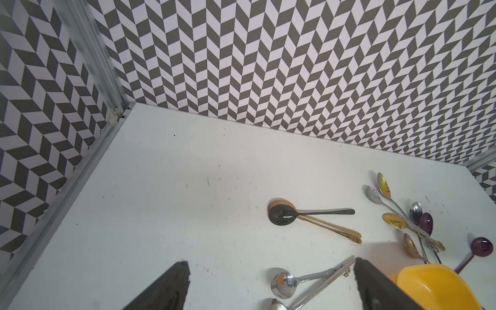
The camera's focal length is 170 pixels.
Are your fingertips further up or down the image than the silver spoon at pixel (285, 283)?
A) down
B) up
B
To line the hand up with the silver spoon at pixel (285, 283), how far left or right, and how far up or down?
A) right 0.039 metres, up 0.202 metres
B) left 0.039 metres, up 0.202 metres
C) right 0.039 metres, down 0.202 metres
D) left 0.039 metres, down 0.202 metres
C
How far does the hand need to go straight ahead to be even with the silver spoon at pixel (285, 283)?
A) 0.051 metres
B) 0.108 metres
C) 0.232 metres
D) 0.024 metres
B
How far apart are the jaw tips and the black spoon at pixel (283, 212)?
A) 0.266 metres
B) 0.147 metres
A
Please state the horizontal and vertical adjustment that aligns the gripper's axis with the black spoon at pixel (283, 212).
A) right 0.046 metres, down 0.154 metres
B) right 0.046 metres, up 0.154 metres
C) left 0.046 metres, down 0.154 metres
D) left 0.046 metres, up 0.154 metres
A
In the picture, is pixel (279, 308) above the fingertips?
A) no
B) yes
A
